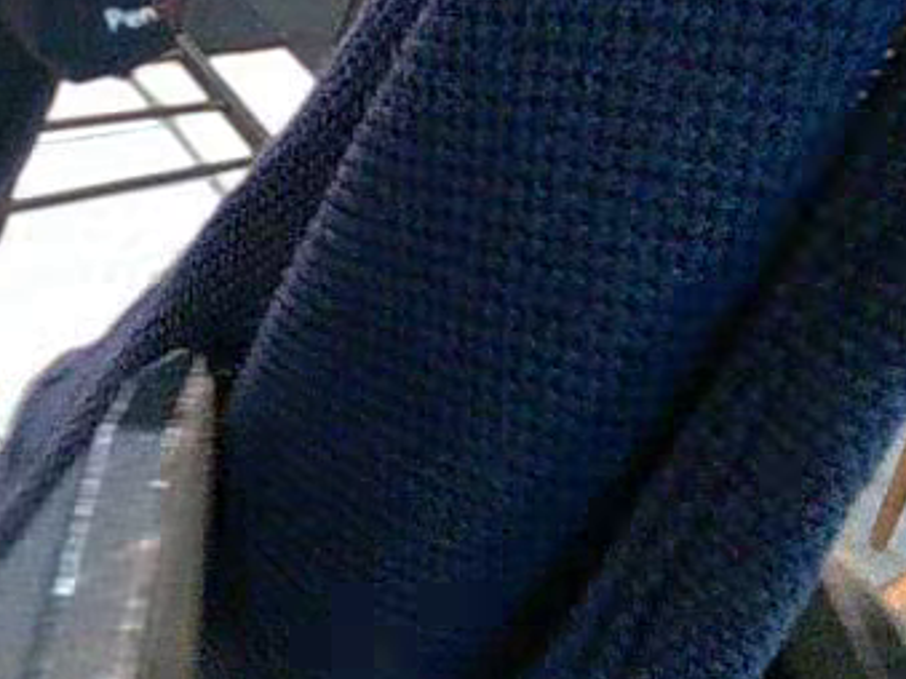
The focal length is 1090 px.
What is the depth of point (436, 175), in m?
0.075
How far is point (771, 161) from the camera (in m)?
0.065
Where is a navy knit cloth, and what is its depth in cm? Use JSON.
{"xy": [744, 52], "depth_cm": 6.4}
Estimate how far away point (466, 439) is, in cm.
7.7
